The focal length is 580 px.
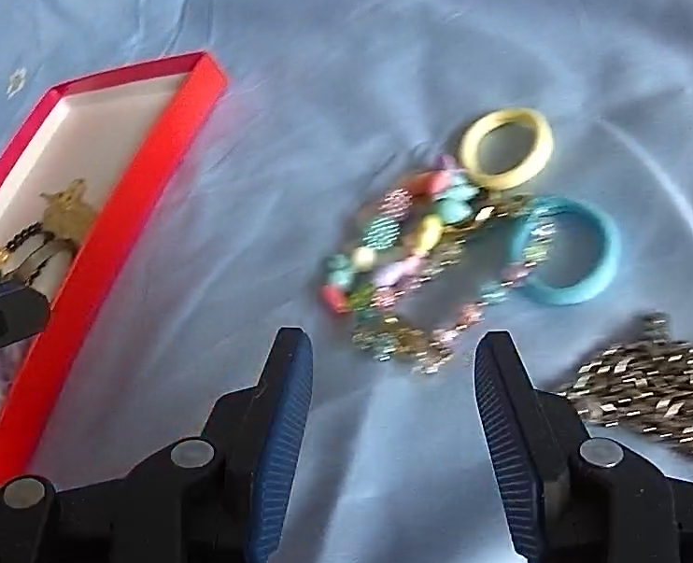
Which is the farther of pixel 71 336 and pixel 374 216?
pixel 71 336

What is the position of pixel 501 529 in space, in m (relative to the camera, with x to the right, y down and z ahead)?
(0.037, 0.063, 0.129)

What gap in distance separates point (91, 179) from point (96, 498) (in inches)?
13.39

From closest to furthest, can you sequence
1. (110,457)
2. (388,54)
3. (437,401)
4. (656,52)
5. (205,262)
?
(437,401), (656,52), (110,457), (205,262), (388,54)

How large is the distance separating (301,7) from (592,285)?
0.945 feet

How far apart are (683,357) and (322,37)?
0.917ft

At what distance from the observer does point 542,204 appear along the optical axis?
179 mm

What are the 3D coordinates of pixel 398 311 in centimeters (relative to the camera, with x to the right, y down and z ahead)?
(1.7, 1.0, 19.1)

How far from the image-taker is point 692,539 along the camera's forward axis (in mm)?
66

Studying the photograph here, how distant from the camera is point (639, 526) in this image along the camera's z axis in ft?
0.208

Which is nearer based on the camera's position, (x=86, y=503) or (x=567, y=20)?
(x=86, y=503)

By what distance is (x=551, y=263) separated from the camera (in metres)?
0.169

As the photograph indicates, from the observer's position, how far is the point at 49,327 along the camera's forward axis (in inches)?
10.35

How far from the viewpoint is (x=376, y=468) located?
0.517 feet

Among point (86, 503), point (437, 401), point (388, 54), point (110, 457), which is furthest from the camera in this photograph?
point (388, 54)

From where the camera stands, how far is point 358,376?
181 millimetres

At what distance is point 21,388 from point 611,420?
25.6cm

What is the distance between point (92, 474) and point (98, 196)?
0.199 m

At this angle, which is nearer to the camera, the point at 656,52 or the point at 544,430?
the point at 544,430

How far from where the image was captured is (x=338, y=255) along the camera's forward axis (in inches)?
8.60

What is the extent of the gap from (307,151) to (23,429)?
20.2 centimetres

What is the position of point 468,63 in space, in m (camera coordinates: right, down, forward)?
(0.056, -0.099, 0.245)

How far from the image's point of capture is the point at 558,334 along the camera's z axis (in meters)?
0.158
